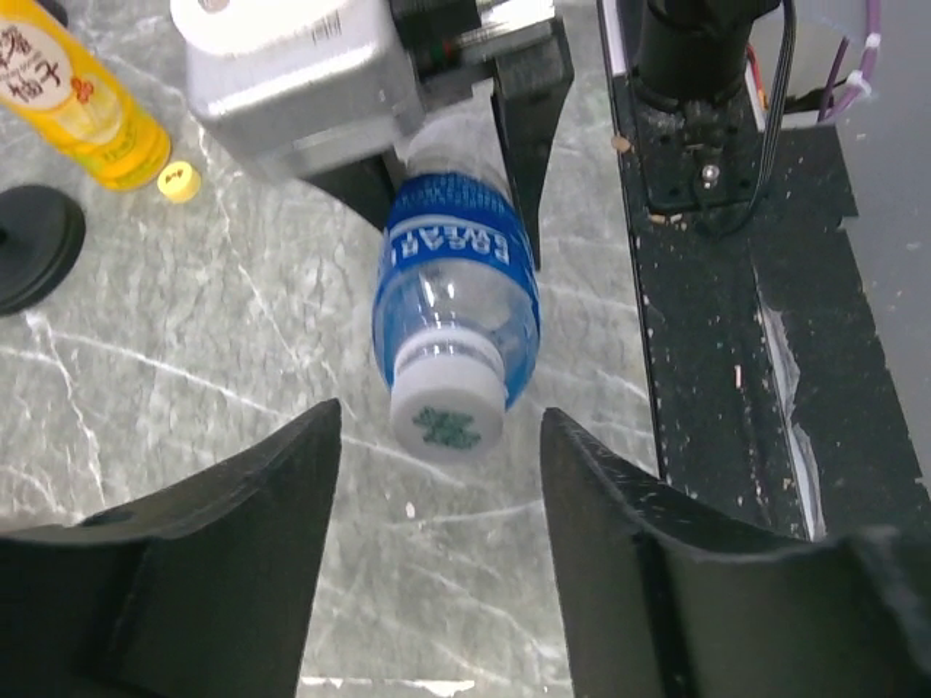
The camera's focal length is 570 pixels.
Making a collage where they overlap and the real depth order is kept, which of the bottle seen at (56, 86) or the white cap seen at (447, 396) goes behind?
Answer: the bottle
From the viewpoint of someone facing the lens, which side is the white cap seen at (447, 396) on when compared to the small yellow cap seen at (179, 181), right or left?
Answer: left
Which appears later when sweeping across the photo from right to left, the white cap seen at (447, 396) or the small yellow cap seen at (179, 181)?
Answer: the small yellow cap
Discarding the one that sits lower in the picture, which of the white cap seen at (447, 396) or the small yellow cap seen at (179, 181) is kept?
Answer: the small yellow cap
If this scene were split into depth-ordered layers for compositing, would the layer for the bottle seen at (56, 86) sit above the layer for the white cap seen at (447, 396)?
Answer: no
